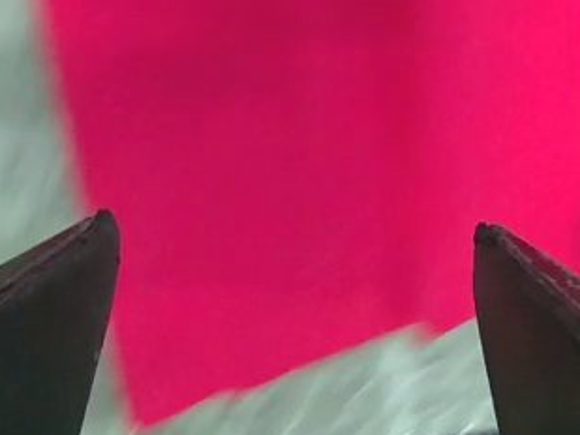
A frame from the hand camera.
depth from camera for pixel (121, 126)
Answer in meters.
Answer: I'd say 0.249 m.
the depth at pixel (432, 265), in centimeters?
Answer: 33.0 cm.
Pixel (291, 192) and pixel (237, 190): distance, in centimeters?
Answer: Somewhere around 2.2 cm.
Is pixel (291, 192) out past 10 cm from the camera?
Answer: Yes.
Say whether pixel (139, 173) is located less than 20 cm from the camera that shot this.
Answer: No.
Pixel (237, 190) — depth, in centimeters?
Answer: Looks like 27.6 cm.
